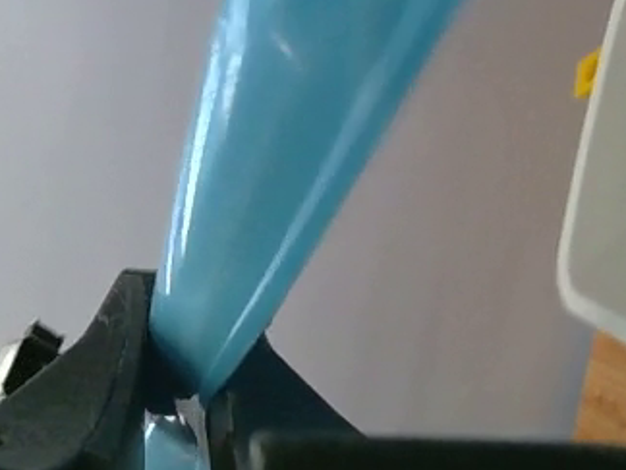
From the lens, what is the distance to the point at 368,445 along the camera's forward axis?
0.034 m

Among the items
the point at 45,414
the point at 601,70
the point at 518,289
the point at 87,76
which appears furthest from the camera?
the point at 518,289

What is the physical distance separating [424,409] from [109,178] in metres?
0.441

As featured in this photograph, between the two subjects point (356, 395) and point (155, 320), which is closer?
point (155, 320)

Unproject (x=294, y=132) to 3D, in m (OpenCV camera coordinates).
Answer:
(-0.002, -0.011, 0.082)

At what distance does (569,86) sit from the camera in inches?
34.34

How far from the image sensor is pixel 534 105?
870 mm

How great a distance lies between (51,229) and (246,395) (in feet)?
2.607

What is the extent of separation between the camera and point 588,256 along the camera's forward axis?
0.512m

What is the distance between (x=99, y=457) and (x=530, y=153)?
2.804ft

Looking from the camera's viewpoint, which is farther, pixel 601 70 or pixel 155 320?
pixel 601 70

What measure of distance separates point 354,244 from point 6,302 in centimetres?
40.2

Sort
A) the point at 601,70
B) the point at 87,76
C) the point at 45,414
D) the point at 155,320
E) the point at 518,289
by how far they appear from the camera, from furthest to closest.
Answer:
the point at 518,289
the point at 87,76
the point at 601,70
the point at 155,320
the point at 45,414

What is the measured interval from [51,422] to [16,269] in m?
0.811

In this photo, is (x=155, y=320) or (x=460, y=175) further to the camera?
(x=460, y=175)

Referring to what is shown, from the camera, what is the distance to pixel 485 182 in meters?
0.870

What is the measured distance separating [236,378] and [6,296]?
2.655 feet

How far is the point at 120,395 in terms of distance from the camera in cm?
8.8

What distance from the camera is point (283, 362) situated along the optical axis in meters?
0.101

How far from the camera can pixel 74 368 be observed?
3.77 inches

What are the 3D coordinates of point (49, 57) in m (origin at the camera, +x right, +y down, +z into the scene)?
(-0.300, -0.202, 0.819)

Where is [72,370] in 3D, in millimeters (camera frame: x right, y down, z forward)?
(-31, 18, 95)

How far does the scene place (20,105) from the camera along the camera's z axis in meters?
0.818
